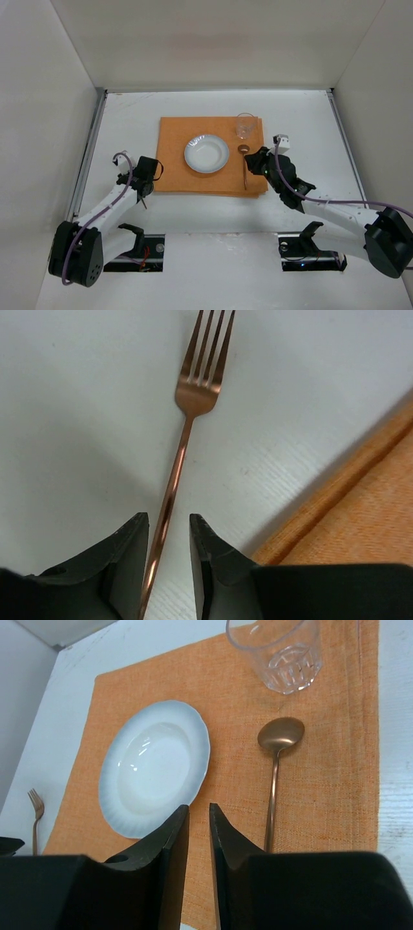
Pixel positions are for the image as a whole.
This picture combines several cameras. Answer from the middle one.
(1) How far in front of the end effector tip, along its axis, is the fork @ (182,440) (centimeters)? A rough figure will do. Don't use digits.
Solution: Five centimetres.
